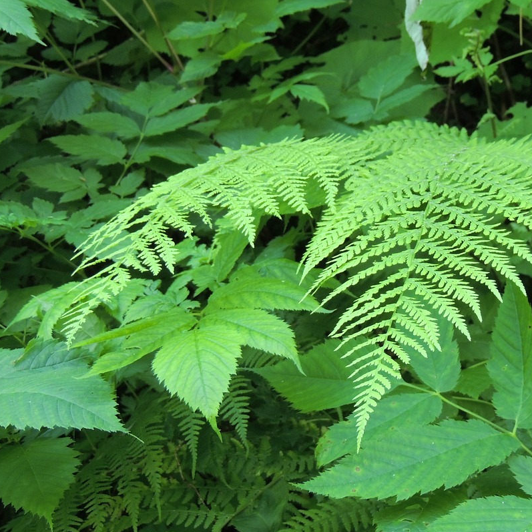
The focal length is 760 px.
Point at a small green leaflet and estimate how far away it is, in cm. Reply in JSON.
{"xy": [415, 460], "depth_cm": 34.7}
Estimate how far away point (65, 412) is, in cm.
38.2
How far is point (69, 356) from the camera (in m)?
0.422
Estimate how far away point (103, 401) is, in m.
0.390
